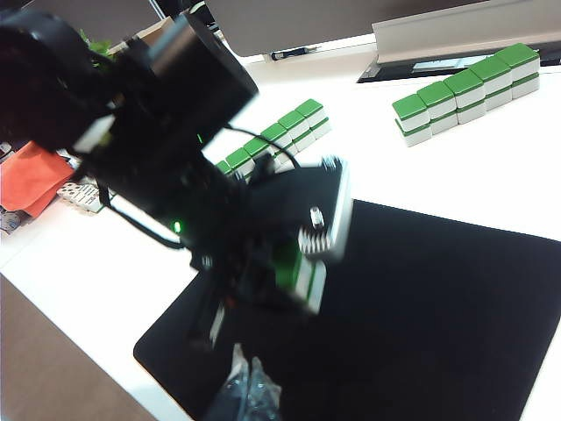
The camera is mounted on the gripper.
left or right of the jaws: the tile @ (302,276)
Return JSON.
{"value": "right"}
